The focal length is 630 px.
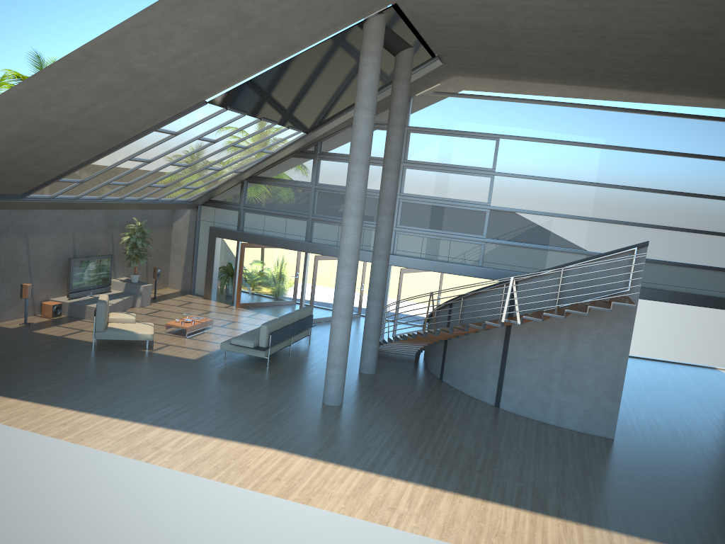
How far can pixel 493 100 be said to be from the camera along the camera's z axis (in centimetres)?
1637

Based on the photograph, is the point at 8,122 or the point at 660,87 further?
the point at 660,87

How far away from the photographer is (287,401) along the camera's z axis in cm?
1147

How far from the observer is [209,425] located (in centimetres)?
999

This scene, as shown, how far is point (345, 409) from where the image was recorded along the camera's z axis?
1142 cm

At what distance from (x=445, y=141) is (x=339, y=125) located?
9.51 ft

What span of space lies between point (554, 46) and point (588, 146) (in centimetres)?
453

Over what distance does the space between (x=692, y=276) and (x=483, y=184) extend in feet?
19.2

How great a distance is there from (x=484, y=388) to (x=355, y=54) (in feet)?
23.1

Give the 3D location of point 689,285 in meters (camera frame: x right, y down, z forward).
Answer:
(8.44, 0.36, 16.19)

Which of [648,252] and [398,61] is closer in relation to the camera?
[398,61]

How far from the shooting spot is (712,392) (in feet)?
50.9

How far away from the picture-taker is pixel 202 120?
12470 millimetres

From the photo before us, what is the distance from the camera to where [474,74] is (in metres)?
15.8

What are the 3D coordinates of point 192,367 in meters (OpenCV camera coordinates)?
(-3.46, 1.95, 12.76)

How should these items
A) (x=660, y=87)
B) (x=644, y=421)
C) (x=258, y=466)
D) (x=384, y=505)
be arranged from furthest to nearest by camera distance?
(x=660, y=87), (x=644, y=421), (x=258, y=466), (x=384, y=505)

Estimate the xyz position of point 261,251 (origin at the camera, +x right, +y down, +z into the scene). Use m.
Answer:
(-3.08, -0.64, 19.17)

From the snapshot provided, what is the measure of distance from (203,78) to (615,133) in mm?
10600

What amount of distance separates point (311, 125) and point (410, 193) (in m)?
3.29

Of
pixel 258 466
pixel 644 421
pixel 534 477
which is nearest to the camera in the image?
pixel 258 466

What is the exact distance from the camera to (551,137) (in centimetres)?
1621

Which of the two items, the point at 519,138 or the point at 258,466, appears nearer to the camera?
the point at 258,466

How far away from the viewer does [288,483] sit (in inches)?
330
